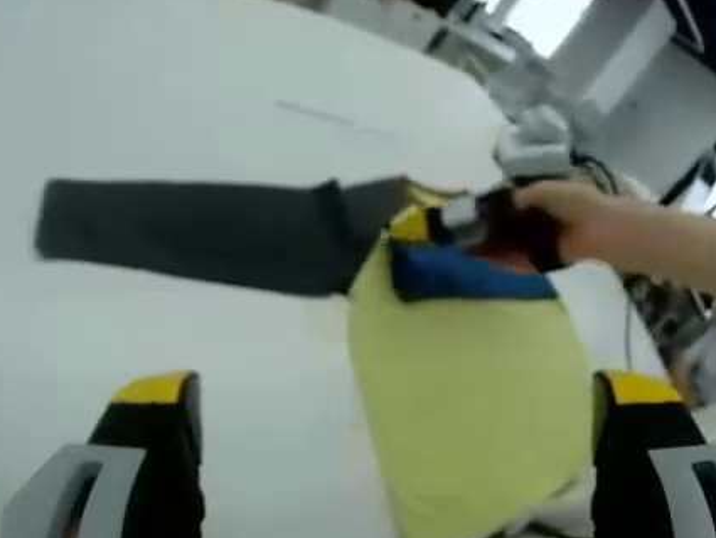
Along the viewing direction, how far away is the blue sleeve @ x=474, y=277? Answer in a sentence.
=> Its depth is about 43.2 cm.
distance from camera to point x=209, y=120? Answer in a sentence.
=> Its depth is about 39.3 cm.
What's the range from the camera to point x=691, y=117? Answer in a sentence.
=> Point x=691, y=117 sits about 263.5 cm away.
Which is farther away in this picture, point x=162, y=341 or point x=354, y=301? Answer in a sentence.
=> Point x=354, y=301 is further away.
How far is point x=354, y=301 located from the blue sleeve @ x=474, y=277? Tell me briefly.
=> Approximately 17.7 cm.
